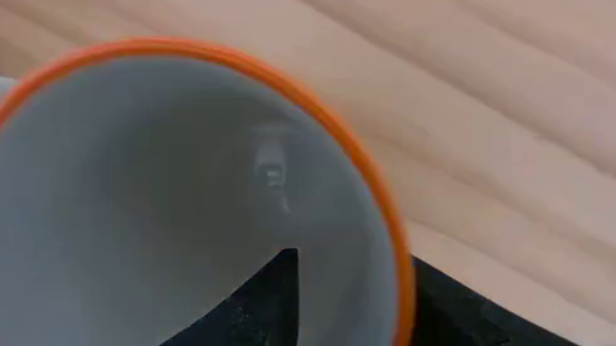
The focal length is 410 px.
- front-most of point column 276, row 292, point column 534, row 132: Point column 276, row 292.
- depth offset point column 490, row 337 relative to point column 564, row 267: -10 centimetres.
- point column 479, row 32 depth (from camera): 16 centimetres.
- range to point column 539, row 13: 15 centimetres.
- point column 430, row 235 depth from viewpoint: 17 centimetres.
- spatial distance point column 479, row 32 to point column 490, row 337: 13 centimetres.
